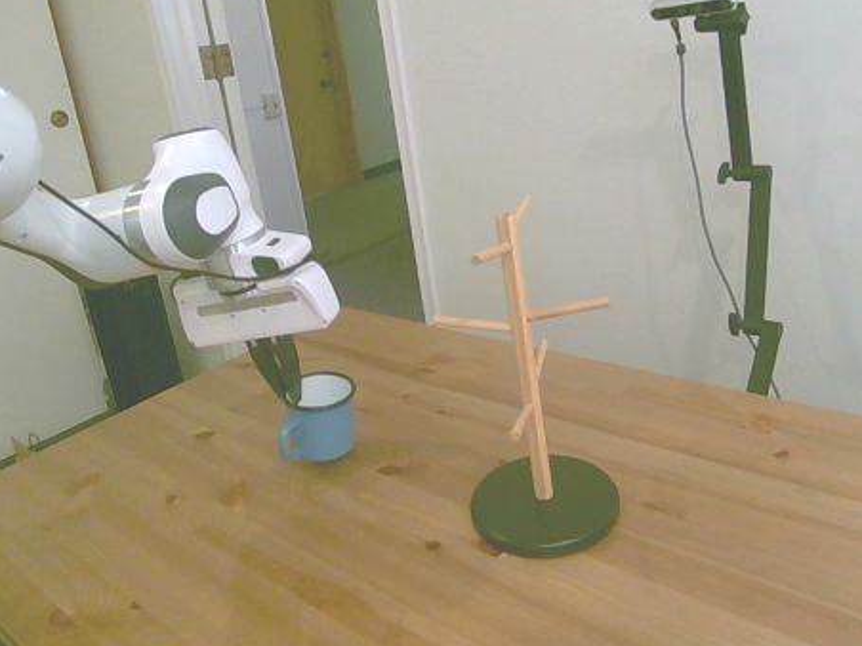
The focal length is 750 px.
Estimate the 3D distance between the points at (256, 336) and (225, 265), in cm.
11.2
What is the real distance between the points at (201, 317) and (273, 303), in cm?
10.4
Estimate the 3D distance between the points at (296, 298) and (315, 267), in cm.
4.0
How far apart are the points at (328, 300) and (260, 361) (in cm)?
13.0
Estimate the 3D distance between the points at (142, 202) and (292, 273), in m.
0.178
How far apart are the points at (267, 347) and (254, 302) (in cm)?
6.7
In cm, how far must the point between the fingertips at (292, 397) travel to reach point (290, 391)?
2.0
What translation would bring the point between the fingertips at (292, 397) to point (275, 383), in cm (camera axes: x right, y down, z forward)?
-1.8, -2.0, -1.4
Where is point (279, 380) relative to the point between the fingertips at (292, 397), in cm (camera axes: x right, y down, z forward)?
-1.3, -2.4, -1.6
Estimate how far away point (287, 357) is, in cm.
89.9
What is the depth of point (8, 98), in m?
0.559
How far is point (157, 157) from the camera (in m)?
0.790
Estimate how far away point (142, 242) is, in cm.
73.3
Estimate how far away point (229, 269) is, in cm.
83.6
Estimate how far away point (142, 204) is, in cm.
73.2
